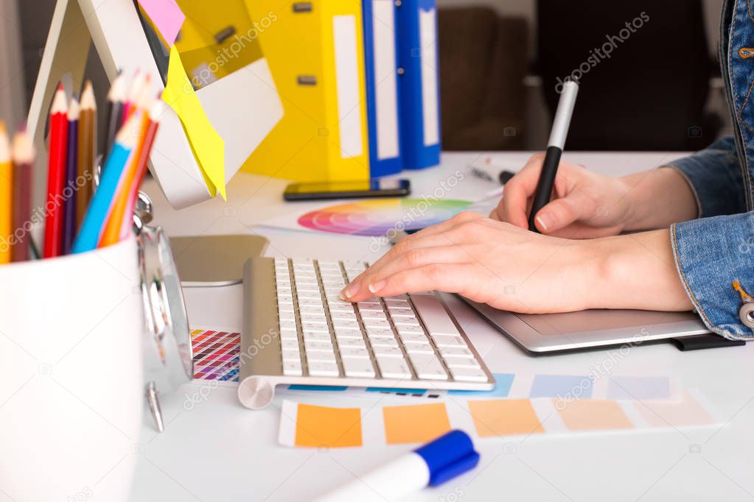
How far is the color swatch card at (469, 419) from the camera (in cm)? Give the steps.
Opposite edges: (277, 424), (711, 416)
Actual size ≈ 28.5 cm
Size in the image = √((711 - 277)² + (424 - 416)²) = 434 px
Focal length ≈ 730 px
Distance = focal length × actual size / size in the image = 730 × 28.5 / 434 = 47.9 cm
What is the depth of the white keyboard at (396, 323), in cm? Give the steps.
Opposite edges: (282, 360), (490, 373)
Actual size ≈ 16.4 cm
Size in the image = √((490 - 282)² + (373 - 360)²) = 208 px
Distance = focal length × actual size / size in the image = 730 × 16.4 / 208 = 57.6 cm
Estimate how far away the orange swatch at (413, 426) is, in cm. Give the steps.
Opposite edges: (384, 426), (449, 421)
Actual size ≈ 4.3 cm
Size in the image = √((449 - 384)² + (426 - 421)²) = 65 px
Distance = focal length × actual size / size in the image = 730 × 4.3 / 65 = 48.3 cm
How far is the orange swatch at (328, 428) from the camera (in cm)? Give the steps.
Opposite edges: (295, 425), (361, 429)
Actual size ≈ 4.3 cm
Size in the image = √((361 - 295)² + (429 - 425)²) = 66 px
Distance = focal length × actual size / size in the image = 730 × 4.3 / 66 = 47.6 cm
